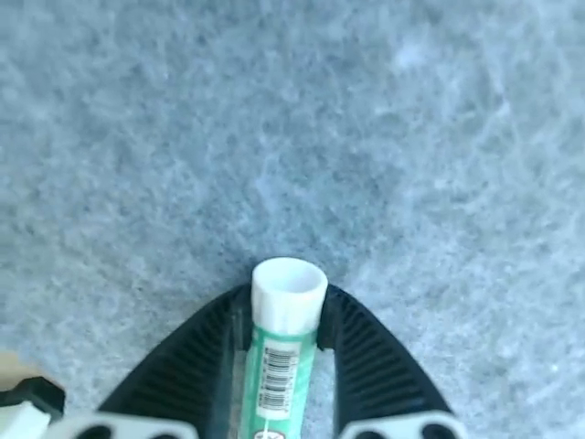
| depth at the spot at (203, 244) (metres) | 0.117 |
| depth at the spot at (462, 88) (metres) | 0.099 |
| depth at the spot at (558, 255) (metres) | 0.115 |
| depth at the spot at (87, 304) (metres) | 0.126 |
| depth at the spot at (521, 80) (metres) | 0.098 |
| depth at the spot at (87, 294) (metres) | 0.124 |
